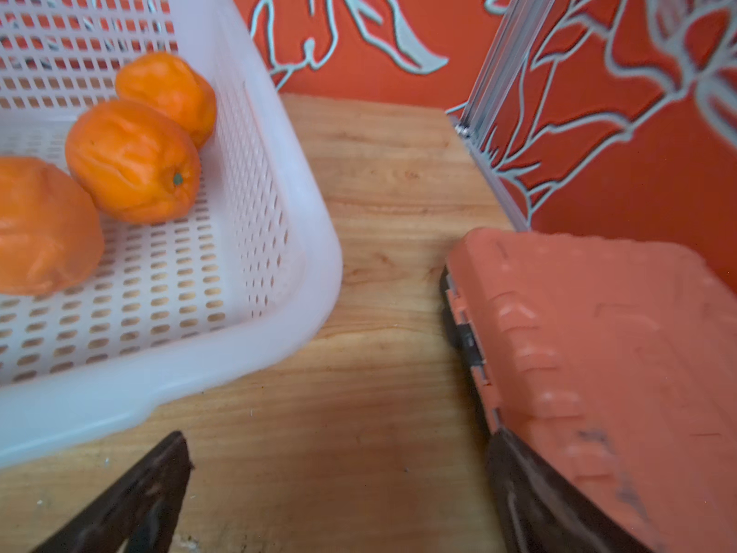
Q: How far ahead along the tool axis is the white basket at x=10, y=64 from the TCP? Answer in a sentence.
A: The fingertips would draw even with the white basket at x=10, y=64 after a forward move of 24.5 centimetres.
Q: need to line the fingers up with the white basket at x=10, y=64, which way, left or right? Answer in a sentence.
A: From the hand's current position, the white basket at x=10, y=64 is to the left.
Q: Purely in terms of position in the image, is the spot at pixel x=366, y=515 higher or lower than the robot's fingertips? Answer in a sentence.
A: The spot at pixel x=366, y=515 is lower in the image.
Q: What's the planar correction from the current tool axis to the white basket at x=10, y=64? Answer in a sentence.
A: The in-plane displacement from the gripper axis to the white basket at x=10, y=64 amounts to 28.6 centimetres left and 11.7 centimetres up.
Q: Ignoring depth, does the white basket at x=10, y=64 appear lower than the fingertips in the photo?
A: No.
